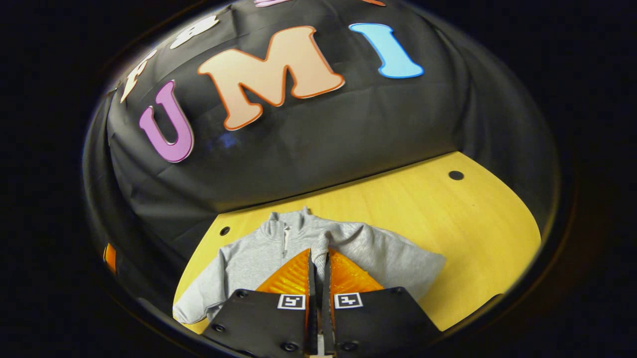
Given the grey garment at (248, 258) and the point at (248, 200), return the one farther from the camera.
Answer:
The point at (248, 200).
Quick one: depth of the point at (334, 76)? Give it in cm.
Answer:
34.3 centimeters.
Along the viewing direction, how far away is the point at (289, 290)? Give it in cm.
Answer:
6.9 centimeters.
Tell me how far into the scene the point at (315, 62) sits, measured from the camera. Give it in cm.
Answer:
31.4 centimeters.
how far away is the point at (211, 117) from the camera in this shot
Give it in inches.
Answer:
14.7 inches.
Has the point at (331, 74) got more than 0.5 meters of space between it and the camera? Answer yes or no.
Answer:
No.
